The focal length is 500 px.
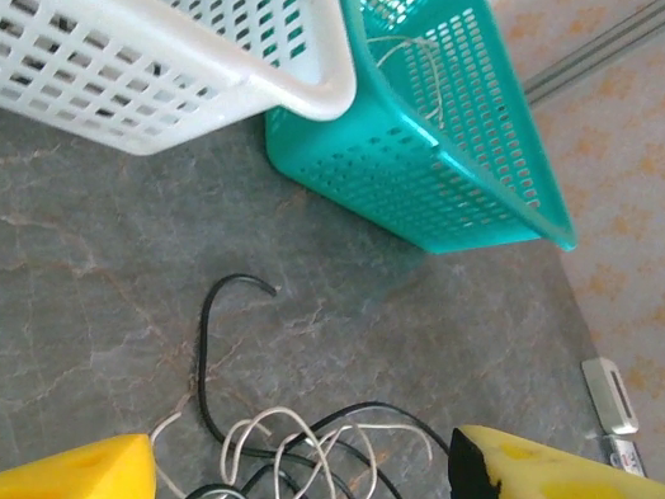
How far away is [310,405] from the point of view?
26.2 cm

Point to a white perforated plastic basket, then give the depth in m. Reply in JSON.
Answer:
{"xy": [52, 52], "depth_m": 0.159}

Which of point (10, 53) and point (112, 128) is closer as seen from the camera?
point (10, 53)

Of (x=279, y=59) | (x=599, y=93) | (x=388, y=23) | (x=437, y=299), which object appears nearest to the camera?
(x=279, y=59)

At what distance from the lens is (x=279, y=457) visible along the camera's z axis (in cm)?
22.0

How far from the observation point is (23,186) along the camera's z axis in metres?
0.19

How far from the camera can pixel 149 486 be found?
85 millimetres

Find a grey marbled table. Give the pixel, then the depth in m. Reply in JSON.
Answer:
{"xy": [27, 293], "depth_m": 0.178}

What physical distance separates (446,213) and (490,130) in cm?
15.2

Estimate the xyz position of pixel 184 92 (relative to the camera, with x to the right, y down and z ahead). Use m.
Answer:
(-0.054, -0.057, 0.180)

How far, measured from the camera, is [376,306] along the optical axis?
1.136ft

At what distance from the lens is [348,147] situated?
11.27 inches

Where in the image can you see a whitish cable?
(279, 409)

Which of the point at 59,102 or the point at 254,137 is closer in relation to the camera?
the point at 59,102

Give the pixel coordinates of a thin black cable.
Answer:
[202,370]

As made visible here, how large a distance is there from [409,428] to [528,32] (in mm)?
672

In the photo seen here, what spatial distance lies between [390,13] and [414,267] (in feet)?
0.99

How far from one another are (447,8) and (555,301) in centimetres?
37.9

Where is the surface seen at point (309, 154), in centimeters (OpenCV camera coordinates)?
(-1.4, -5.6, 29.7)

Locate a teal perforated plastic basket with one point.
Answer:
[433, 166]

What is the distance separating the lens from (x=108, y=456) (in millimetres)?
76

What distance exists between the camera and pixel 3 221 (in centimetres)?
18.2
